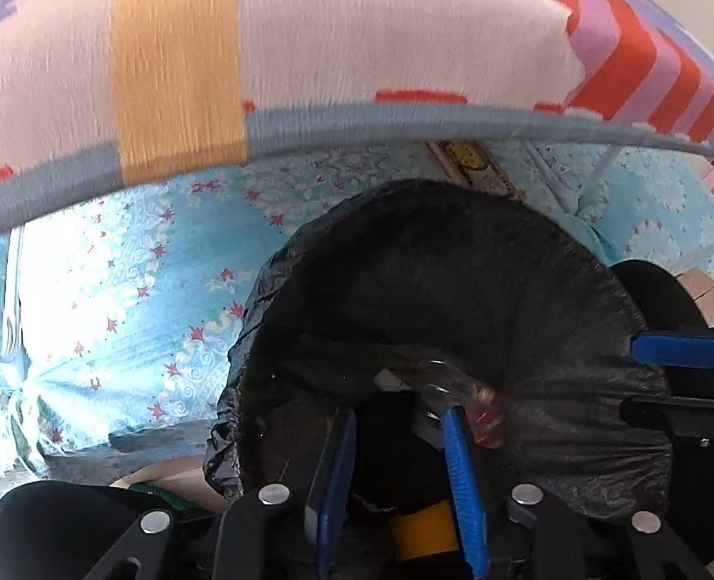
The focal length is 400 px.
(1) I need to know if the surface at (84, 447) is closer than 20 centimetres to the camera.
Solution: no
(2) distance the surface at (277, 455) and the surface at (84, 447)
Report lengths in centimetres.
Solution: roughly 21.6 centimetres
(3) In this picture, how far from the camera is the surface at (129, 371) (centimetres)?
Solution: roughly 27.4 centimetres
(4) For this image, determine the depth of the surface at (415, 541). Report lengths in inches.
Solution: roughly 8.8 inches
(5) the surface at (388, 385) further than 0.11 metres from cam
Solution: yes
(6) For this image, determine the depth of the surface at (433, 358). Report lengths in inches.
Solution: roughly 10.0 inches
